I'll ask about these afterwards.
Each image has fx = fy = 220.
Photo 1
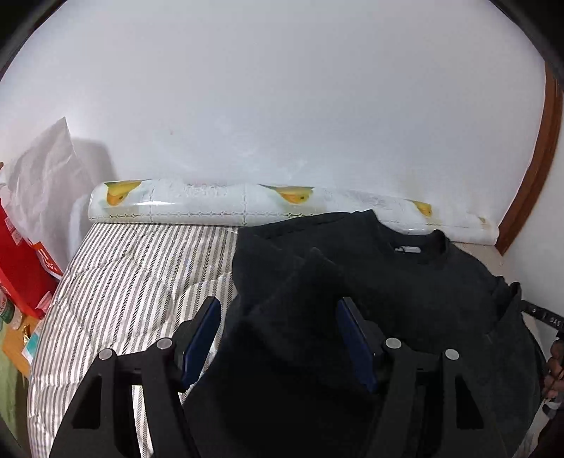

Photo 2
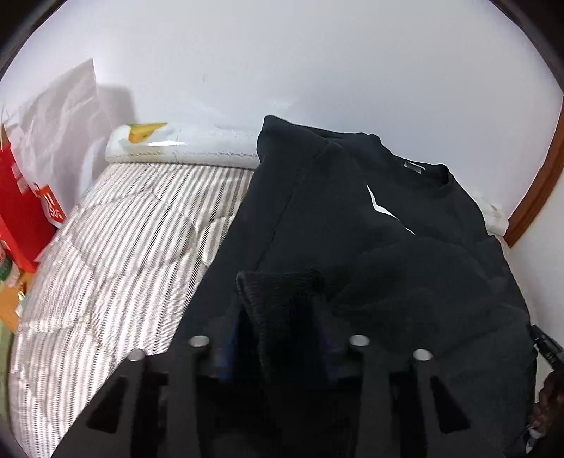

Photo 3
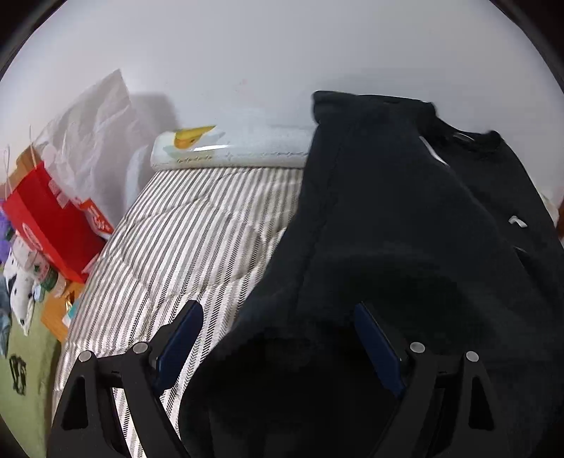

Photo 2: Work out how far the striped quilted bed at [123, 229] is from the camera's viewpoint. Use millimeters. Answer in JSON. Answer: {"value_mm": 169}
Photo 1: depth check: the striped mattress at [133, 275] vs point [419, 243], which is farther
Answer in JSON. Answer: {"value": "point [419, 243]"}
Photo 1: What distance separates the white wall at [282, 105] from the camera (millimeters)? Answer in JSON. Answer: {"value_mm": 253}
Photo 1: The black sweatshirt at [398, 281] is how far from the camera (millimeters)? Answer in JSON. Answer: {"value_mm": 222}
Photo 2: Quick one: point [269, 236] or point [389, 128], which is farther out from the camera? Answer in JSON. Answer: {"value": "point [389, 128]"}
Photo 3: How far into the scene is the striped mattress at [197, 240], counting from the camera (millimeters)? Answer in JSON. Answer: {"value_mm": 183}
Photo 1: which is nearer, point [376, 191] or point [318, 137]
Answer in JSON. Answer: {"value": "point [318, 137]"}
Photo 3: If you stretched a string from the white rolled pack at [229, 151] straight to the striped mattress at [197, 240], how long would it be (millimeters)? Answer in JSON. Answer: {"value_mm": 115}
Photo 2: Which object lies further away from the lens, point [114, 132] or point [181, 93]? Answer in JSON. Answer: {"value": "point [181, 93]"}
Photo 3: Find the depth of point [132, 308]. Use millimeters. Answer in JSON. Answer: {"value_mm": 142}
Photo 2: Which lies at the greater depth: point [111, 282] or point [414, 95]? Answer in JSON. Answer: {"value": "point [414, 95]"}
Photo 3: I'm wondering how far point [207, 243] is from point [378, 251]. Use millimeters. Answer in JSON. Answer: {"value_mm": 135}
